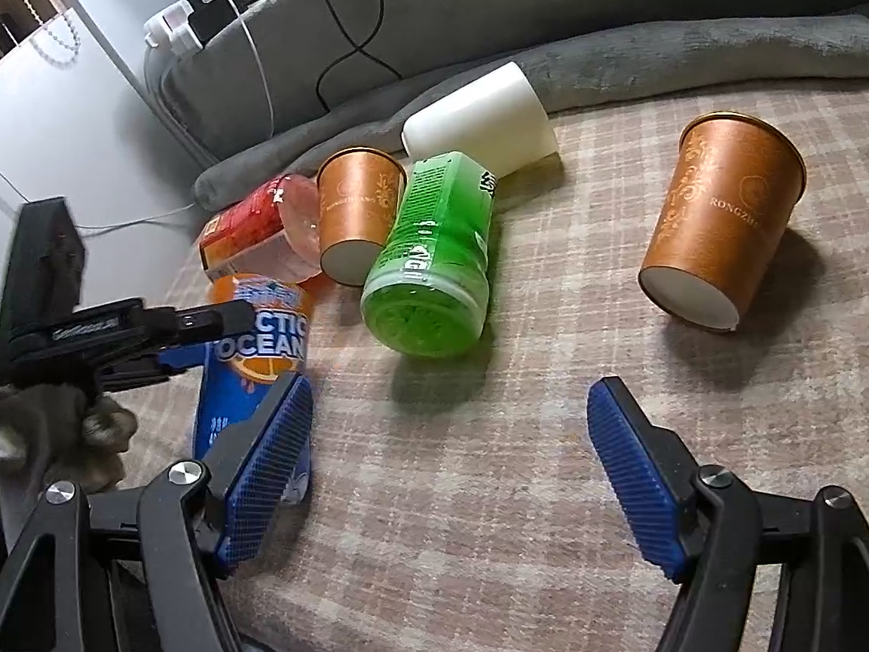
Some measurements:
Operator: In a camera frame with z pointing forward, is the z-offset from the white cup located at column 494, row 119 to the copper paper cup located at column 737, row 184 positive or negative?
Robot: Negative
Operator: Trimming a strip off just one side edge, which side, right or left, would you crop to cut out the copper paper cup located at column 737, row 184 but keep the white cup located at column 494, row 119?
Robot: Right
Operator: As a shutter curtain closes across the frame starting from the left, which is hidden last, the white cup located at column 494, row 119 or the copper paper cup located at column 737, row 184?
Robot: The copper paper cup
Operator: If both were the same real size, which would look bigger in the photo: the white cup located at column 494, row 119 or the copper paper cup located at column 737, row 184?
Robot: The copper paper cup
